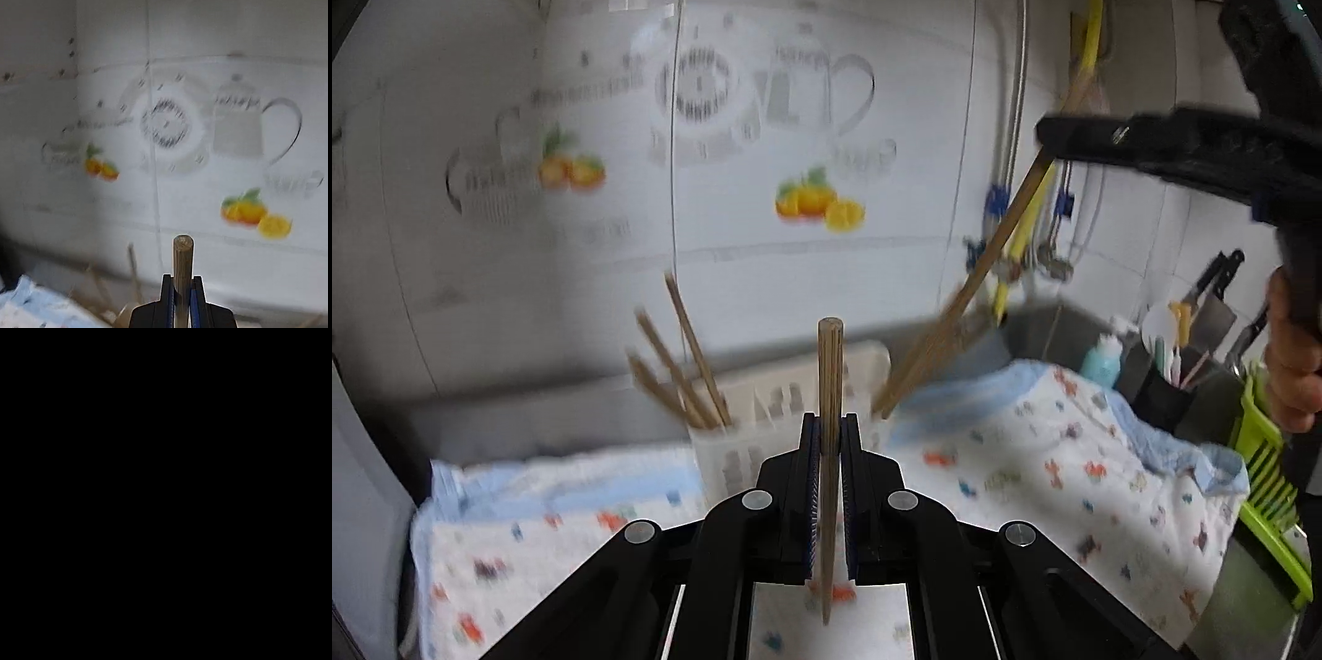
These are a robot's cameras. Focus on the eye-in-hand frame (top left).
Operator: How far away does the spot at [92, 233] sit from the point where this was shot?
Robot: 0.493 m.
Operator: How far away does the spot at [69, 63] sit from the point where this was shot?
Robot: 0.395 m.
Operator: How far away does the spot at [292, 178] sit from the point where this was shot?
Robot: 0.325 m.
